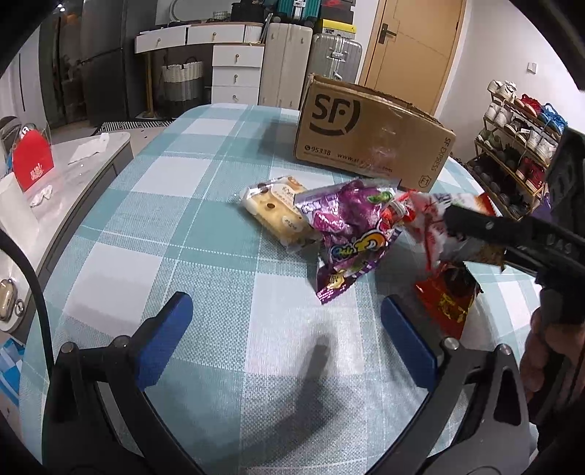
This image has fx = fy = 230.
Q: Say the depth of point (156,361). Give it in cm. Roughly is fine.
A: 6 centimeters
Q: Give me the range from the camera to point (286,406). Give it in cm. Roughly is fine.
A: 12 centimeters
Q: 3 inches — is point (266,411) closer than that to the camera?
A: nope
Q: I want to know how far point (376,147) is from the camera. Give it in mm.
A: 276 millimeters
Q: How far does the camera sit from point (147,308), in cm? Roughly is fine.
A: 15 centimeters
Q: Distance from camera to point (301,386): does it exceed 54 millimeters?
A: yep
